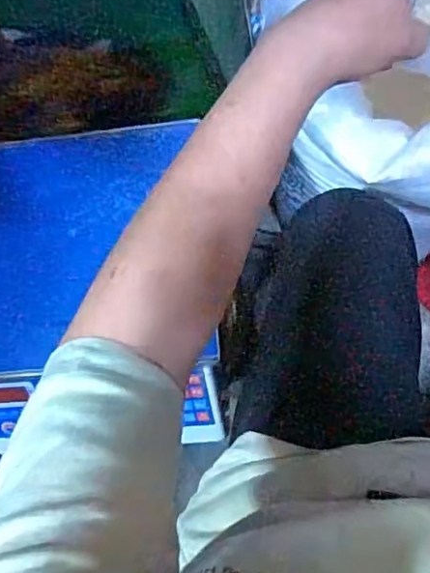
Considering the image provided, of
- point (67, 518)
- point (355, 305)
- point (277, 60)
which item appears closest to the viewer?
point (67, 518)

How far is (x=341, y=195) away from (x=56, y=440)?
1.274 ft

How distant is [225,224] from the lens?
0.993ft

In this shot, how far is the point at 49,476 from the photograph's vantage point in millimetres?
245

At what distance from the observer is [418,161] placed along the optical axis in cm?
49.5

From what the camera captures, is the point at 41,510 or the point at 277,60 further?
the point at 277,60

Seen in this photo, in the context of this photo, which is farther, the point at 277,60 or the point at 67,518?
the point at 277,60

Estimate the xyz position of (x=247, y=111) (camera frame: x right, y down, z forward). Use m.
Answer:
(0.019, -0.095, 0.309)

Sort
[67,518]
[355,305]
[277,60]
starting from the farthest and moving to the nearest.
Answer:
1. [355,305]
2. [277,60]
3. [67,518]

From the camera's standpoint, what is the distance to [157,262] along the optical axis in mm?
295

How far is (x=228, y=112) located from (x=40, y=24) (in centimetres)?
28.0

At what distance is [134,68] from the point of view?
1.922ft

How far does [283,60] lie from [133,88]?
1.071 feet

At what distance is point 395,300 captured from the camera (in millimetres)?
555

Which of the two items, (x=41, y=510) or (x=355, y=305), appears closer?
(x=41, y=510)

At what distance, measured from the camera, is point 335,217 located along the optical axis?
556 millimetres

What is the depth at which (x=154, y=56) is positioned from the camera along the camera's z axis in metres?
0.591

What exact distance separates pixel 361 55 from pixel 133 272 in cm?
17.8

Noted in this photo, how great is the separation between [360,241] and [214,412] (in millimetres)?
226

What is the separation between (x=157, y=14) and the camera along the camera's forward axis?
569 mm

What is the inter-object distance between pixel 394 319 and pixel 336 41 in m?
0.321

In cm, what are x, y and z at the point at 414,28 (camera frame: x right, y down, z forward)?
(12.0, -15.4, 33.1)

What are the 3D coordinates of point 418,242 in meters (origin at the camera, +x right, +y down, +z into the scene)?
(0.281, -0.061, 0.751)
